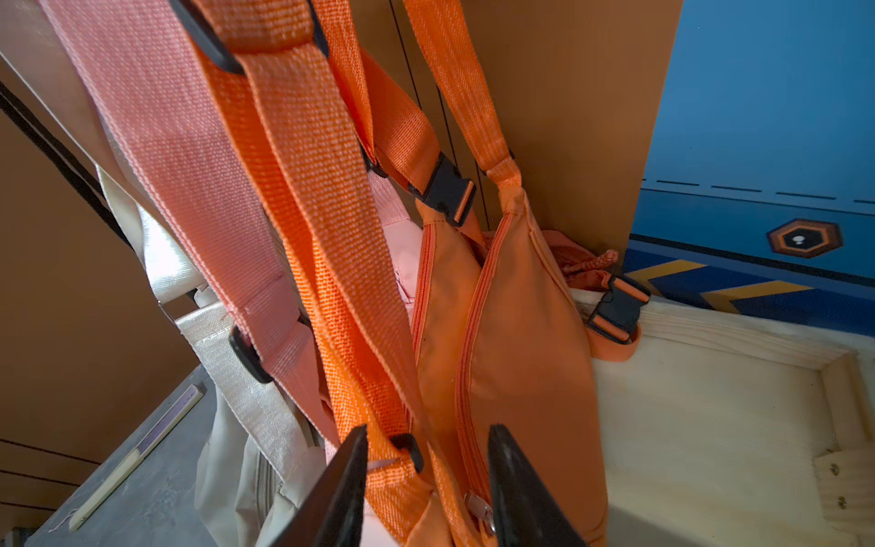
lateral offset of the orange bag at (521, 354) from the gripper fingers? 0.088 m right.
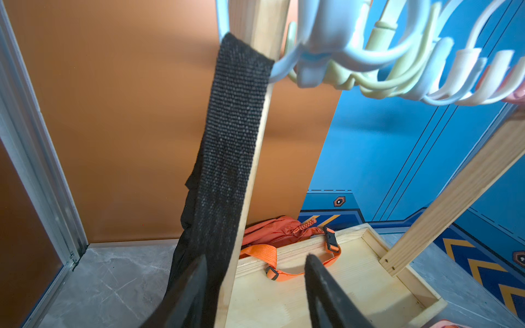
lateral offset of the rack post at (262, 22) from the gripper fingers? 0.002 m right.
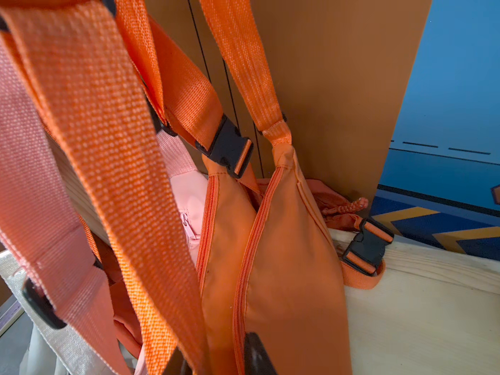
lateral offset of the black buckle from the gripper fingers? 0.008 m right.
